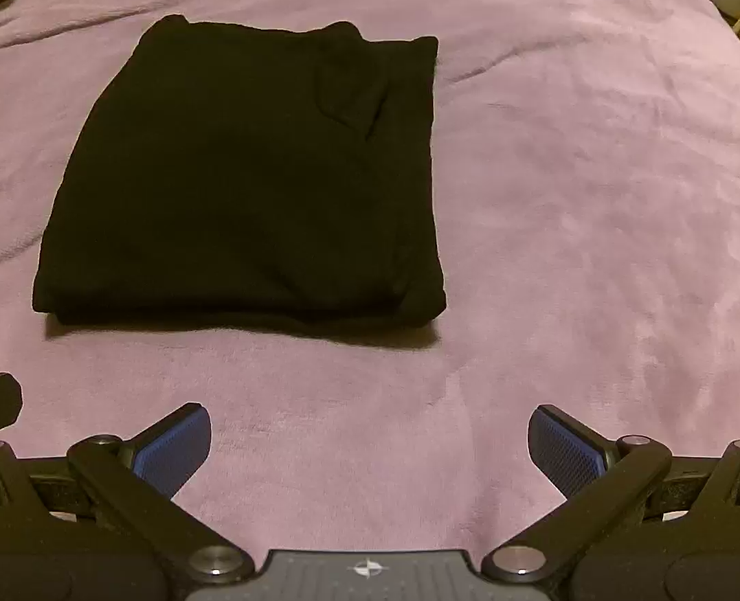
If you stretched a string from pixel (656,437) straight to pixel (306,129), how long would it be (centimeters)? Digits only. 26.4
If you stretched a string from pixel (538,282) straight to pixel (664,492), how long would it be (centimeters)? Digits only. 21.5
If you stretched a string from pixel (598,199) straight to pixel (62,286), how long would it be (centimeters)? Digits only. 33.9
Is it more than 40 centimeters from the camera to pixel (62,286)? No.
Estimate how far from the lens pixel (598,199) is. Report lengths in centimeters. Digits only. 32.1
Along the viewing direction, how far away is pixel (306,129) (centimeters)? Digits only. 29.2
